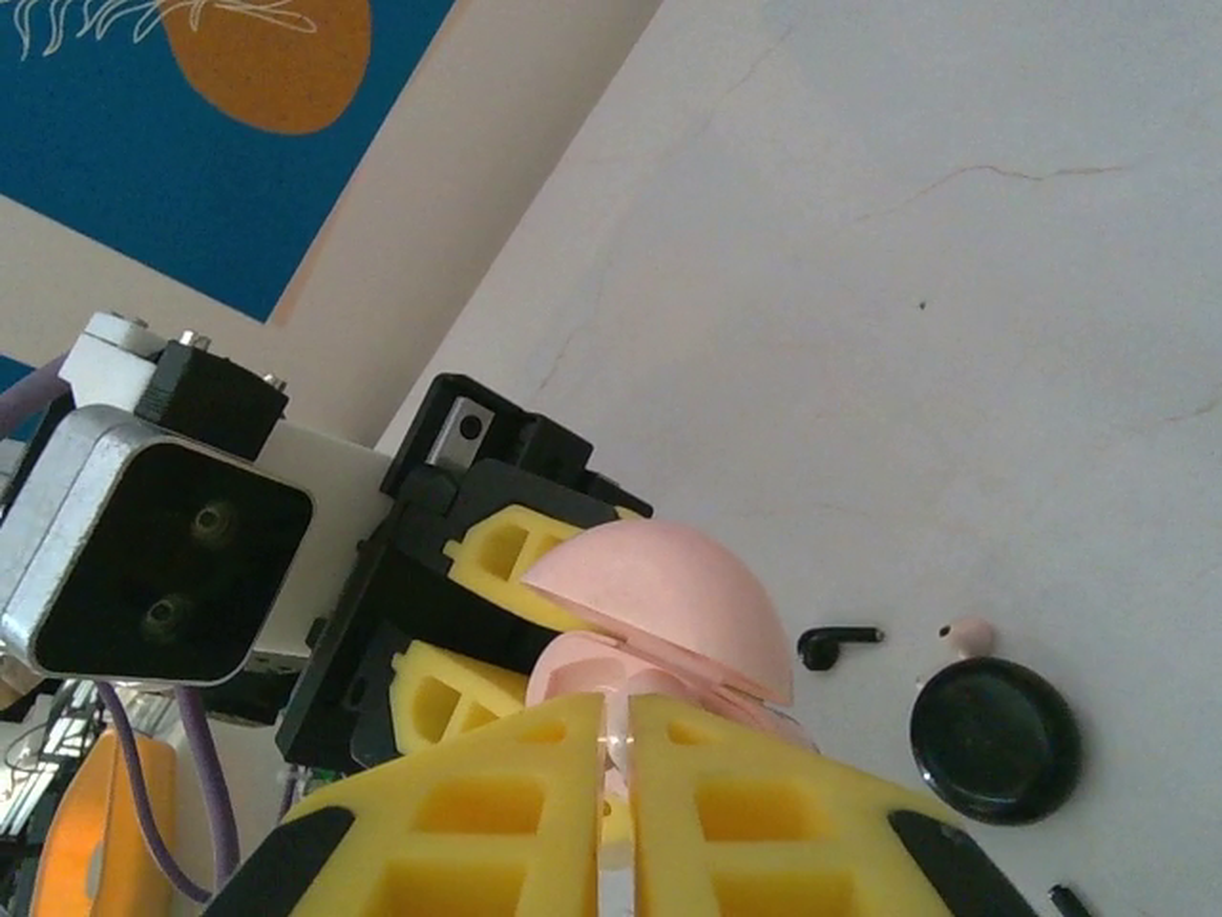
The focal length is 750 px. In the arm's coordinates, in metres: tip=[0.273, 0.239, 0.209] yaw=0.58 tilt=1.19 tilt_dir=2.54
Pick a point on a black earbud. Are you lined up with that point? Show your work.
Black earbud: pixel (821, 640)
Going straight down, the gripper lands at: (1093, 845)
Error right in the picture ≈ -0.070 m
Error up in the picture ≈ 0.075 m
Picture right, in the arm's axes = (cos(yaw), sin(yaw)) = (cos(0.58), sin(0.58)) = (0.836, 0.548)
Picture up, in the arm's axes = (-sin(yaw), cos(yaw)) = (-0.548, 0.836)
Move = error right × picture right + error up × picture up = -0.070 × (0.836, 0.548) + 0.075 × (-0.548, 0.836) = (-0.100, 0.024) m
New position = tip + move = (0.273, 0.239) + (-0.100, 0.024) = (0.173, 0.263) m
Distance to move = √((-0.100)² + 0.024²) = 0.103 m
Lined up (within 0.02 m)? 0.103 ≥ 0.02, so no
